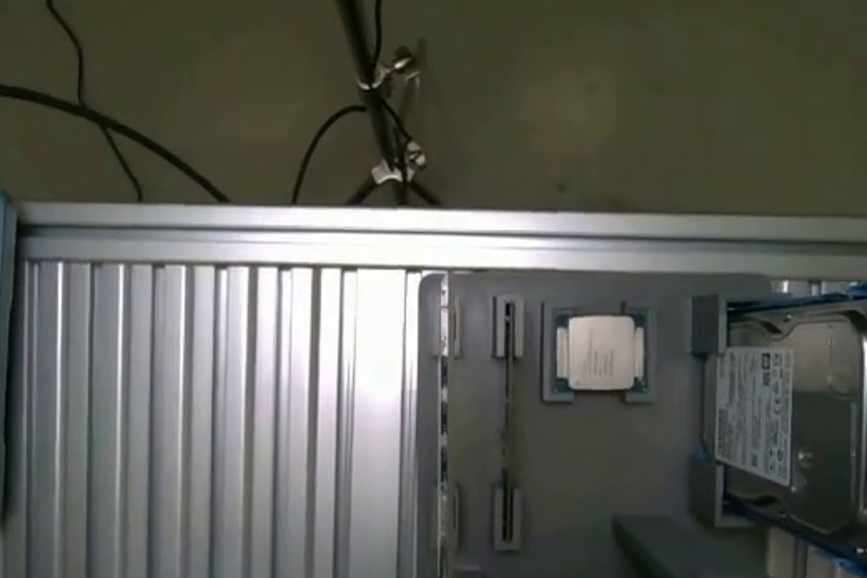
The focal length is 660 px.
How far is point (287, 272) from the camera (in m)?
0.405
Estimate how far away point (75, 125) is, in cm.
125.7
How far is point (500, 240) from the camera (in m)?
0.400
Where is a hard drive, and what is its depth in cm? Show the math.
Pixel: (821, 392)
Edges: (820, 297), (820, 547)
Span in the image = 547 − 297 = 250 px
Physical span ≈ 10.5 cm
Depth = focal length × physical span ÷ span in the image = 660 × 10.5 ÷ 250 = 27.7 cm
